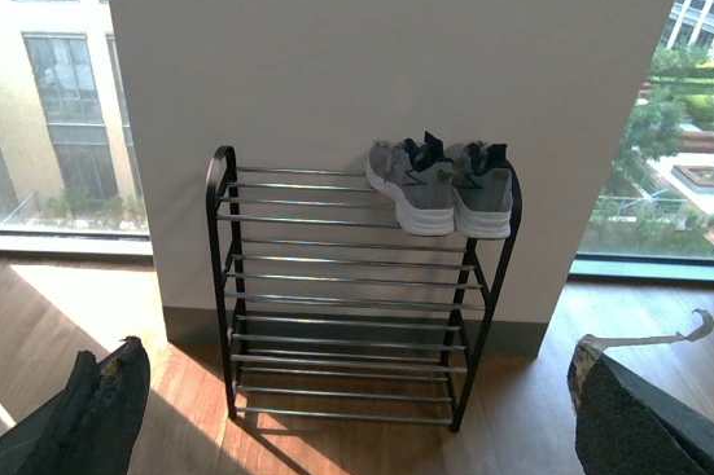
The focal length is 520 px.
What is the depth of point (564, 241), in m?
0.989
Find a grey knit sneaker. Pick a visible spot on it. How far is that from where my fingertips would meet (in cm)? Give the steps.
Where the fingertips would meet: at (353, 357), depth: about 10.2 cm
Grey knit sneaker: at (402, 170), depth: about 78.8 cm
Forward = object depth - fingertip depth = 78.8 - 10.2 = 68.6 cm
Right of the fingertips: about 13.4 cm
Down from the fingertips: about -14.0 cm
Distance = sqrt(forward^2 + right^2 + down^2) = sqrt(68.6^2 + 13.4^2 + (-14.0)^2) = 71.3 cm
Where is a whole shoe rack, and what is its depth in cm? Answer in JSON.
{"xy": [341, 308], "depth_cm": 114.7}
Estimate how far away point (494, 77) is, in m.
0.818
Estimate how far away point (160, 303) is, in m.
1.380
